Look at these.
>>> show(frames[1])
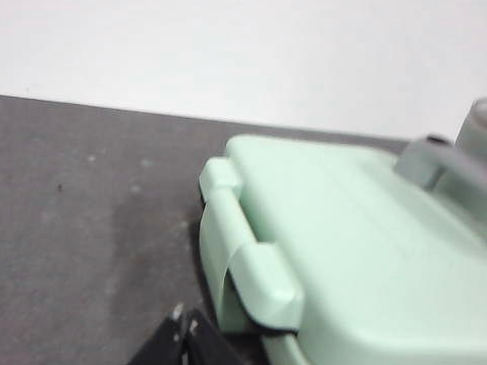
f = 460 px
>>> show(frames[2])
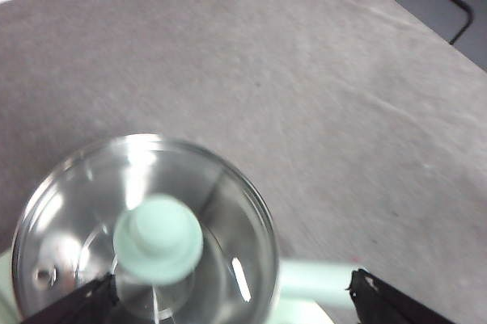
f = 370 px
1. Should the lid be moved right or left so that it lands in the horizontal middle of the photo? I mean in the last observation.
Right.
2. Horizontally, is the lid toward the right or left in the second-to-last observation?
Right.
